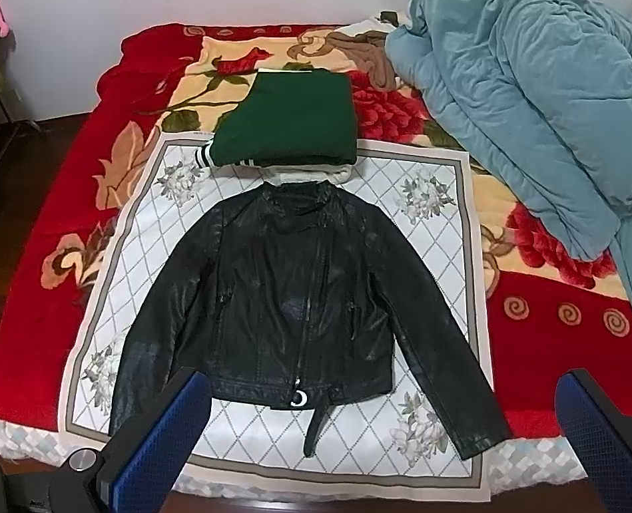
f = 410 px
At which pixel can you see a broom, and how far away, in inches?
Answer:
There isn't a broom in this view.
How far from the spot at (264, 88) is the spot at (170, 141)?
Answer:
It's about 12.3 inches.
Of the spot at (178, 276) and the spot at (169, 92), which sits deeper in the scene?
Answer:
The spot at (169, 92), by depth.
